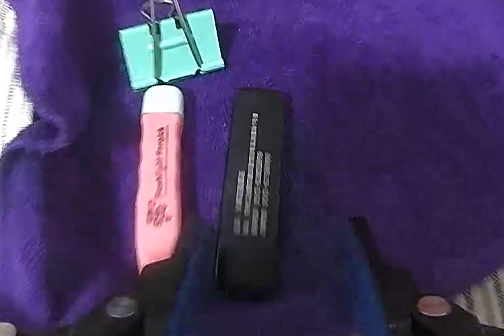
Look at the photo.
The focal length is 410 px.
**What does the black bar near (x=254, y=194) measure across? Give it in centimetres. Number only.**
2.2

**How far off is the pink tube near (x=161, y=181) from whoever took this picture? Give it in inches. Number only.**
5.6

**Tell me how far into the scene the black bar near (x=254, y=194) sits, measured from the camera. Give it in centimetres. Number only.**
14.6

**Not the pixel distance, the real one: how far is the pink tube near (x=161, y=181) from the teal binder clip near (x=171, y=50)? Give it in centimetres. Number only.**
5.9

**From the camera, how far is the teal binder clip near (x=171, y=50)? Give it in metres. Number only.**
0.171

